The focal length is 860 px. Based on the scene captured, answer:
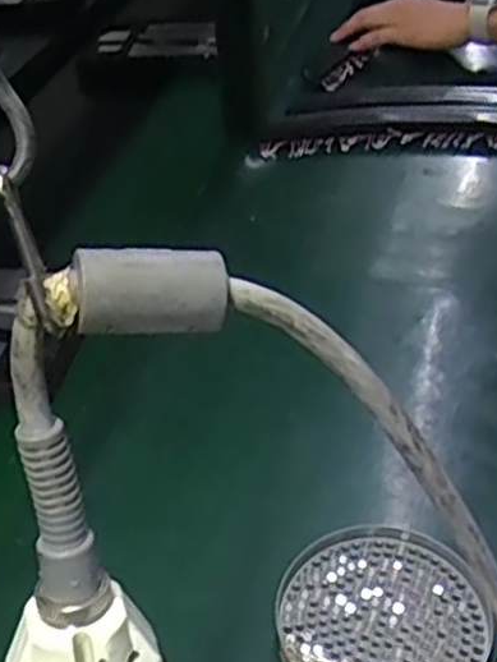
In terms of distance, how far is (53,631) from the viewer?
0.757 ft

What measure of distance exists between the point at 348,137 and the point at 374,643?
58.3cm

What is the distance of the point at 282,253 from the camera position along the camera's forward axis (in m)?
0.78

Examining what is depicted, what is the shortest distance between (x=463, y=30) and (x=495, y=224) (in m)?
0.36

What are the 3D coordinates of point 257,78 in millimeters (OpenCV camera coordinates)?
(10, -278, 945)

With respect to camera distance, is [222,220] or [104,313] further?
[222,220]

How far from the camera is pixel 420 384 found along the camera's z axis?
0.63m

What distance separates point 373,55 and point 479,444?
63.1 cm

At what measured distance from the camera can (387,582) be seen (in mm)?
490

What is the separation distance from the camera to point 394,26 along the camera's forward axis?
106.9 cm

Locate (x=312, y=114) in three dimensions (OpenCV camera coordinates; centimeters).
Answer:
(7.0, -23.7, 94.1)

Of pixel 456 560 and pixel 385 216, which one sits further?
pixel 385 216

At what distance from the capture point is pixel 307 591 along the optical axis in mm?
491

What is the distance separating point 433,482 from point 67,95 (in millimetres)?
1021

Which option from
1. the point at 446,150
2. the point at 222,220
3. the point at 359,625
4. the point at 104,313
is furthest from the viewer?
the point at 446,150

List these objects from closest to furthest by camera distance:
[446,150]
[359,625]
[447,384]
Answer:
[359,625]
[447,384]
[446,150]

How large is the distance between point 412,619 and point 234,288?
32.8cm

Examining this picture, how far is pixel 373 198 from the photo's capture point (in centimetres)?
85.5

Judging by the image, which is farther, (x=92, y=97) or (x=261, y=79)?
(x=92, y=97)

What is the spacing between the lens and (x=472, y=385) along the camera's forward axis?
62.5cm

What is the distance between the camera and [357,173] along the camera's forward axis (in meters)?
0.88

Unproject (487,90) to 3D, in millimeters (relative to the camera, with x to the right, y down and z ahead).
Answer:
(254, -257, 920)

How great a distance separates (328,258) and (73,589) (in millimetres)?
579
